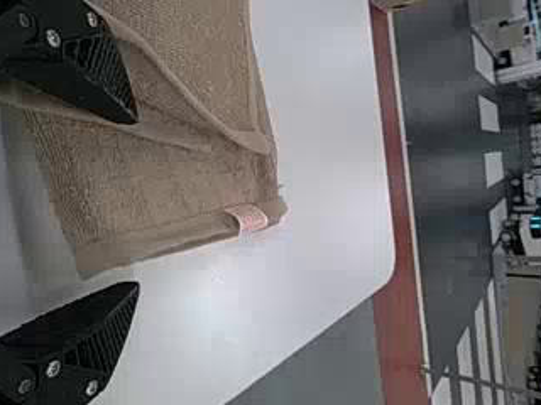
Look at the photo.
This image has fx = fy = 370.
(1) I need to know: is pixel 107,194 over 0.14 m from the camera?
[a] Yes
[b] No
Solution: a
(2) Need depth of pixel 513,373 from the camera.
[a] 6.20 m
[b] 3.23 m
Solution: a
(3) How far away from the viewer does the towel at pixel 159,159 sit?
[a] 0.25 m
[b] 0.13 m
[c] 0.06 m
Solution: a
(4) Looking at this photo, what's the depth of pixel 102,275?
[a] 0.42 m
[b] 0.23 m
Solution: b
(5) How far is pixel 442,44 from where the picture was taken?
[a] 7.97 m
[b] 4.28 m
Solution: b
